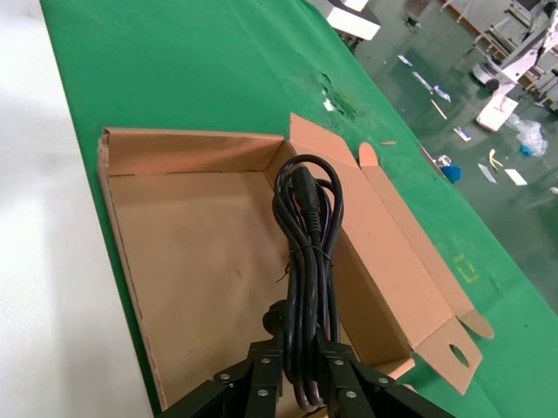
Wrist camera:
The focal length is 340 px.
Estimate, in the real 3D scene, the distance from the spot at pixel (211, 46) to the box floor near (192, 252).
~13.4in
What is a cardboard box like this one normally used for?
Packing and storing items
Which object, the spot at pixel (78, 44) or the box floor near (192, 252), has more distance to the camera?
the spot at pixel (78, 44)
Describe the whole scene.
A black gripper holds a bundled black cable above an open brown cardboard box. The box rests on a green surface with a white surface along the left side. In the upper right, a grey-green floor is scattered with bits of litter and some equipment.
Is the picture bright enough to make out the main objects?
Yes, the scene is brightly lit and the main objects are easy to make out.
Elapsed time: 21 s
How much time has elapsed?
21 seconds have elapsed.
